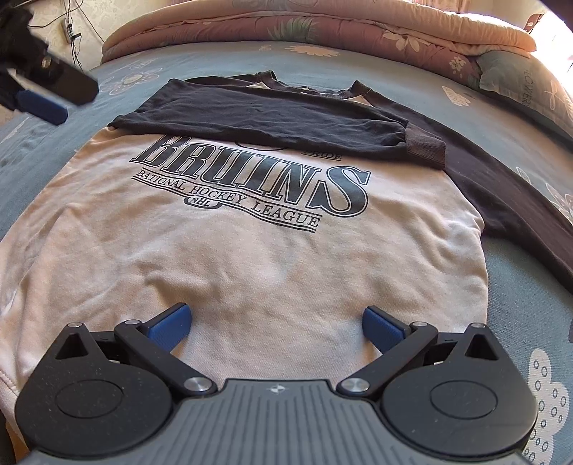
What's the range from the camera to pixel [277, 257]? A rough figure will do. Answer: 17 cm
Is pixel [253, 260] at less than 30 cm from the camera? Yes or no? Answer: Yes
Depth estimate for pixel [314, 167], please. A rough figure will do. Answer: 22 cm
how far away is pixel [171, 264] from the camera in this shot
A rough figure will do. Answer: 16 cm
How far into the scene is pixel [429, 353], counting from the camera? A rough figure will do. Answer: 7 cm
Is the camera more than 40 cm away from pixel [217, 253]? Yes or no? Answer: No
